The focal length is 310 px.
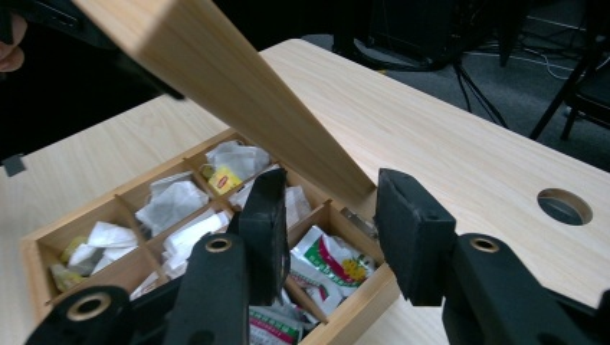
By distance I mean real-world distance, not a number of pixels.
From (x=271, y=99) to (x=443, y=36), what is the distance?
1811 mm

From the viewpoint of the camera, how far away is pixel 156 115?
1.639 feet

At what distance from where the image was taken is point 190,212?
28.3cm

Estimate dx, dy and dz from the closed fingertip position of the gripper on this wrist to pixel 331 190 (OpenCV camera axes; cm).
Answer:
(-0.1, -0.3, -2.0)

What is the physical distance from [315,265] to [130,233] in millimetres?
165

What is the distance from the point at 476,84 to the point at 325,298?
172.3cm

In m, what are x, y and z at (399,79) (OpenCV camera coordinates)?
(0.516, -0.504, 1.679)

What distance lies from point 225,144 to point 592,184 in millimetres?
413

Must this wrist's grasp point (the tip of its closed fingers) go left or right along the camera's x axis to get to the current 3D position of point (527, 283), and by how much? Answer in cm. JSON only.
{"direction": "right", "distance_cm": 3.1}

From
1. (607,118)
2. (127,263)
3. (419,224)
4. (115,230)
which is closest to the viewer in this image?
(419,224)

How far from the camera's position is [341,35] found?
63.71 inches

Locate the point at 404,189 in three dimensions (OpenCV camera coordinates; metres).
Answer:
(0.028, 0.004, 0.085)

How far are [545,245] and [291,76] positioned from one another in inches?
17.03

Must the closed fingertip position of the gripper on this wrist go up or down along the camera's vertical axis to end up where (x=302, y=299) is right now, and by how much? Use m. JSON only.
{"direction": "down", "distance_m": 0.077}

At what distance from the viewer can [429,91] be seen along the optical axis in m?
1.586

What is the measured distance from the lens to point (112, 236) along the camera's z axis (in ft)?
0.877

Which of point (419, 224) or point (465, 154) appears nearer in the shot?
point (419, 224)

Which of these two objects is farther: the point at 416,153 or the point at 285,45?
the point at 285,45

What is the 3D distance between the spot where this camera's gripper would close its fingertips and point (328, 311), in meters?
0.131

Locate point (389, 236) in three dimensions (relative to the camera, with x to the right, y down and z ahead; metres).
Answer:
(0.024, 0.018, 0.087)

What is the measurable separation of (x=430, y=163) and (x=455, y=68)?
1567 millimetres

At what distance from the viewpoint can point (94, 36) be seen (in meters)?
0.199

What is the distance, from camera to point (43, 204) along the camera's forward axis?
384mm

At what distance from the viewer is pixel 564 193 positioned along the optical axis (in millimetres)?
348

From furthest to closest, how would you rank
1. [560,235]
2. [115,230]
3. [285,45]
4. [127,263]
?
[285,45]
[560,235]
[115,230]
[127,263]

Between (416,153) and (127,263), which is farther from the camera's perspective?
(416,153)

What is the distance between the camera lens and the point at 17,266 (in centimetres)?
32.9
